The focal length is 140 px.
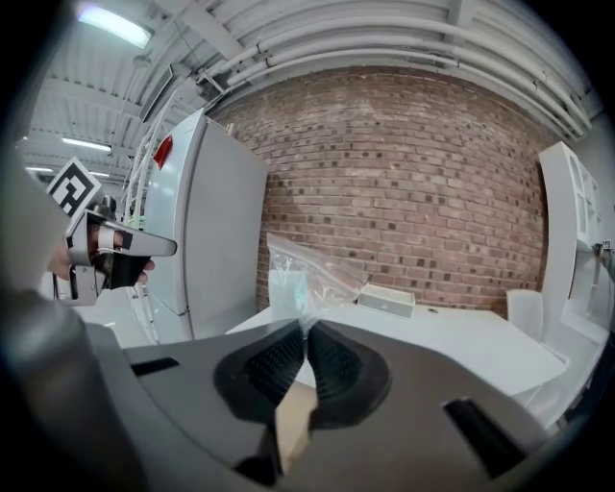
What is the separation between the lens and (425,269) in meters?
0.666

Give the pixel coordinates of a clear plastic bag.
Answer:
(305, 277)

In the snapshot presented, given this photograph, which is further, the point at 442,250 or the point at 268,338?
the point at 442,250

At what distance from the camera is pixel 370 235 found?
2.497 ft

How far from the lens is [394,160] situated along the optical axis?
27.42 inches

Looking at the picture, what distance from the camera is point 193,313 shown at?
1.629ft

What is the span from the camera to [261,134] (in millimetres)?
988

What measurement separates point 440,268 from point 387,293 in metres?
0.364

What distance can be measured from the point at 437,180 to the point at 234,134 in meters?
1.672

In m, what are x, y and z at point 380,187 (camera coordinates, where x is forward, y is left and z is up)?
(0.733, -0.387, 0.322)

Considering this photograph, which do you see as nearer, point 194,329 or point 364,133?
point 194,329

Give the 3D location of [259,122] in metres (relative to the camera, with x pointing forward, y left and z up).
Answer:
(0.998, 0.437, 1.068)

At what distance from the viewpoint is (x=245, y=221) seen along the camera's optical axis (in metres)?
0.777

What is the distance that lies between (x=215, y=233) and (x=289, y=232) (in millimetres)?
443

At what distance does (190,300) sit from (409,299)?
0.945 m

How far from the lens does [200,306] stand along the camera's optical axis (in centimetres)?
53.3

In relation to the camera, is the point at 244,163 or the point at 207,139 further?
the point at 244,163

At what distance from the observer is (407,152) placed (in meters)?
0.665
